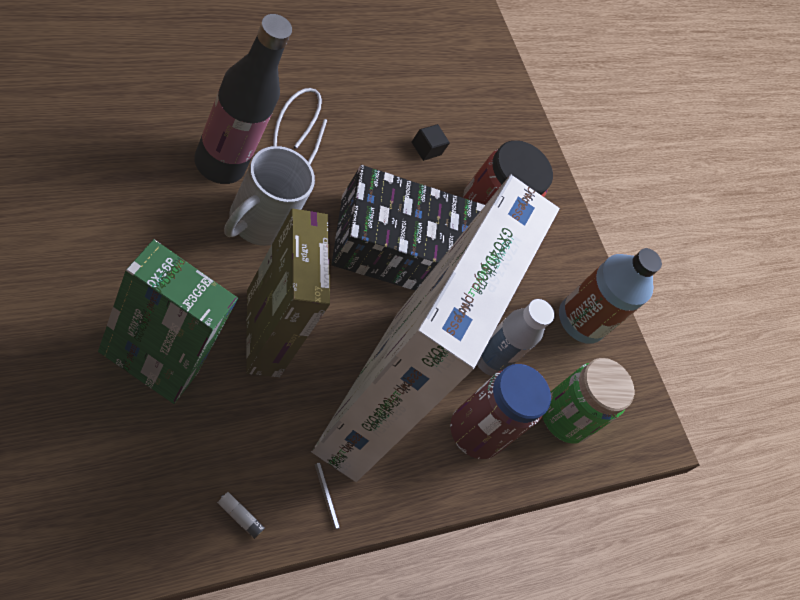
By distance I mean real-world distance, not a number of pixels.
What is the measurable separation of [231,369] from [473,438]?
262 mm

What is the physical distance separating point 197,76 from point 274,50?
0.826ft

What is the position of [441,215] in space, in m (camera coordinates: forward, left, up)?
(1.217, -0.047, 0.096)

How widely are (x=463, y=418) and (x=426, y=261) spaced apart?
17.9 centimetres

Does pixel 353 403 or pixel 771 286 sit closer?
pixel 353 403

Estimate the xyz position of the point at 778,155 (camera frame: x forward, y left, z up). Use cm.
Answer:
(286.4, -101.2, 38.6)

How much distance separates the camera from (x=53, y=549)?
0.952m

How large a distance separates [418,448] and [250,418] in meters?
0.184

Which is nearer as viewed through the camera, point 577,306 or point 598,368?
point 598,368

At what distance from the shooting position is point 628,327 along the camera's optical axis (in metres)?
1.334

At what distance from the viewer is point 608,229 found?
249.3cm

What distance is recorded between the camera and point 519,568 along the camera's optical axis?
6.527 feet

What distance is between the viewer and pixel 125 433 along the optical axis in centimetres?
102.7

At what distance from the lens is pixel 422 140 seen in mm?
1321

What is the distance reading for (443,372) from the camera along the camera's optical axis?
0.889 meters

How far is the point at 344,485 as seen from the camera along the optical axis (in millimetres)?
1087

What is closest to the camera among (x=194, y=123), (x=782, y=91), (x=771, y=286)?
(x=194, y=123)
